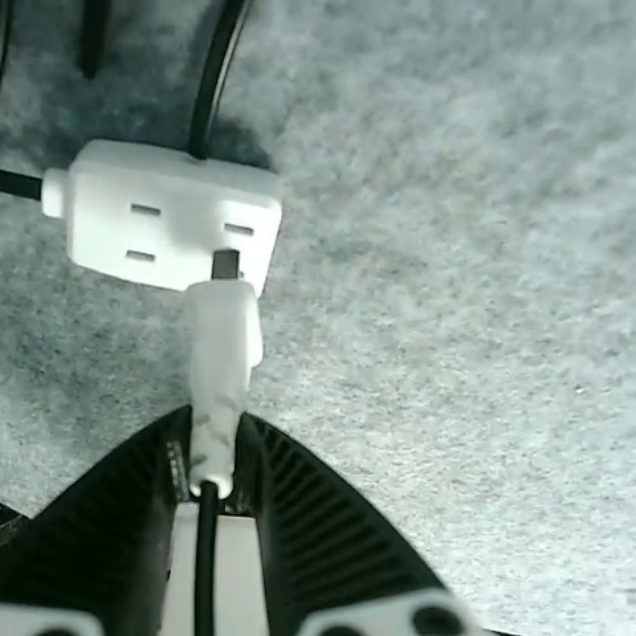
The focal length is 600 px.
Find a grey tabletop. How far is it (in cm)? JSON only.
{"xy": [485, 333], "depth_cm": 18.4}
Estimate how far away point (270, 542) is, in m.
0.094
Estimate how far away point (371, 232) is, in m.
0.160
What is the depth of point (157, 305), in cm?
18.1
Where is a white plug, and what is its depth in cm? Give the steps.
Position in the image: (221, 350)
Edge pixels: (221, 280), (228, 494)
Size in the image = √((228 - 221)² + (494 - 280)²) = 214 px
Actual size ≈ 4.5 cm
Distance = focal length × actual size / size in the image = 600 × 4.5 / 214 = 12.6 cm
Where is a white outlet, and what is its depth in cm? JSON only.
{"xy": [155, 219], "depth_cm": 14.2}
